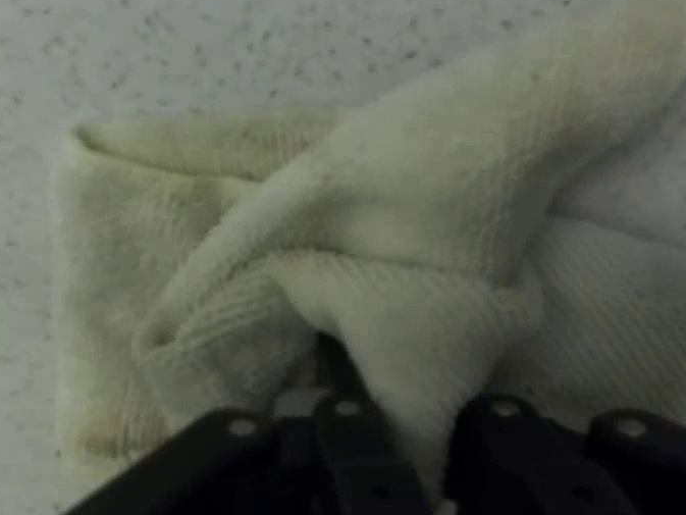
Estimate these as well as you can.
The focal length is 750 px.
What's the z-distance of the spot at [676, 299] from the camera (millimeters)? Approx. 166 millimeters
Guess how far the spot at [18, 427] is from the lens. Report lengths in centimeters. Approx. 17.8 centimeters
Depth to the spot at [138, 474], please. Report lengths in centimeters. Approx. 10.4 centimeters
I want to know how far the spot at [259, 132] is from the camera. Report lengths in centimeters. Approx. 15.5 centimeters
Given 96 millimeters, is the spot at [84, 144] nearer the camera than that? No
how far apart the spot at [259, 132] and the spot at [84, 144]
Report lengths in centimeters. Approx. 3.7 centimeters
